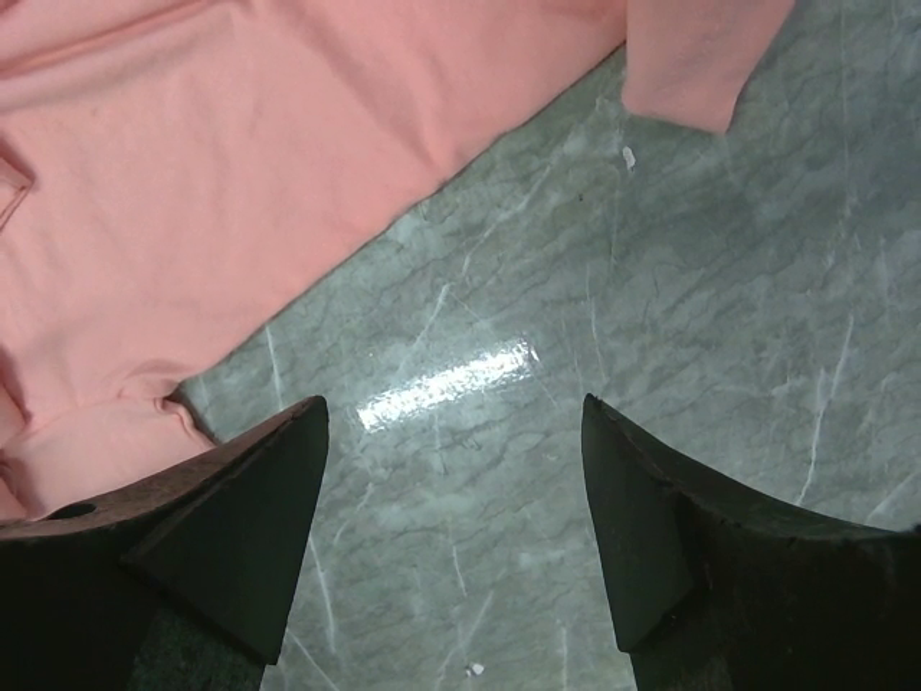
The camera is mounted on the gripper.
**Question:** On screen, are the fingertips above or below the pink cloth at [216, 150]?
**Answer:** below

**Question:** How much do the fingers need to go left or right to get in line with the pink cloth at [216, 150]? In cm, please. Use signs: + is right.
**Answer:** -9.9

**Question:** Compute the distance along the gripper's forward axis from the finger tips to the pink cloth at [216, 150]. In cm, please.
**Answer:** 12.3

